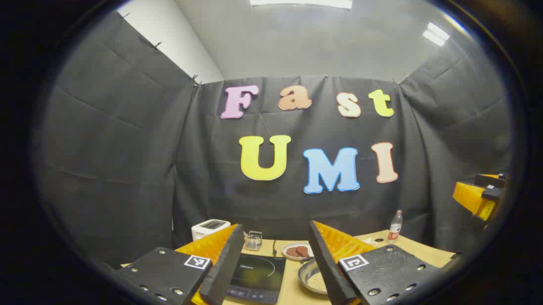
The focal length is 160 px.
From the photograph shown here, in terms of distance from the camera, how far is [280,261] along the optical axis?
0.527m

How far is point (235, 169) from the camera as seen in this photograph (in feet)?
3.465

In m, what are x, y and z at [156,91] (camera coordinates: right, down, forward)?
(-0.883, -0.514, 0.884)

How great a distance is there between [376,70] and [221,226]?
3076 mm

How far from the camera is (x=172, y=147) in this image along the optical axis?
106.1cm

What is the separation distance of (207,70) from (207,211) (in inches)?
86.05

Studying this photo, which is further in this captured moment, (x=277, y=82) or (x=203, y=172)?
(x=277, y=82)

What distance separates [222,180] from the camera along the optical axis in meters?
1.050

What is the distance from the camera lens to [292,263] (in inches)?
22.55

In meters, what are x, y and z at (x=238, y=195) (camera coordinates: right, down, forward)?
(-0.223, 0.330, 1.010)

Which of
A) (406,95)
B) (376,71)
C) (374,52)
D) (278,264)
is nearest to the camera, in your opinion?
(278,264)

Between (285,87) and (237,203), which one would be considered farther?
(285,87)

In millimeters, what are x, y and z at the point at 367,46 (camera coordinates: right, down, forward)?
(1402, -1774, 1479)

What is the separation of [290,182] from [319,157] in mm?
266

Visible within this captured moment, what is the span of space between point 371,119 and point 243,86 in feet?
3.650

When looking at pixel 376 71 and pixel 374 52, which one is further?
pixel 376 71

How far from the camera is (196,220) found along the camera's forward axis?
3.204ft

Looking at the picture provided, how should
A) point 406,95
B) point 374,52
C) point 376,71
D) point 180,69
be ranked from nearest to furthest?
point 406,95 < point 180,69 < point 374,52 < point 376,71

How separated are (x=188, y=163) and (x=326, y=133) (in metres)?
1.038

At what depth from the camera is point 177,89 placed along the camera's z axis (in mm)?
1105

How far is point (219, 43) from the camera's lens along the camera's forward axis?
1752 millimetres

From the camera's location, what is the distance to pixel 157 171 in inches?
35.13

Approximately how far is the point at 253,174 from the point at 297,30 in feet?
7.126
